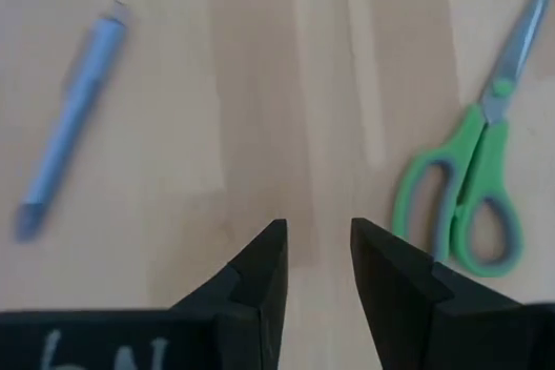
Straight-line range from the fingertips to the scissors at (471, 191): 122 millimeters.
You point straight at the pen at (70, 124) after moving 130 millimeters left and 19 millimeters up.
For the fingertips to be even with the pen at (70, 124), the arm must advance 90 millimeters.
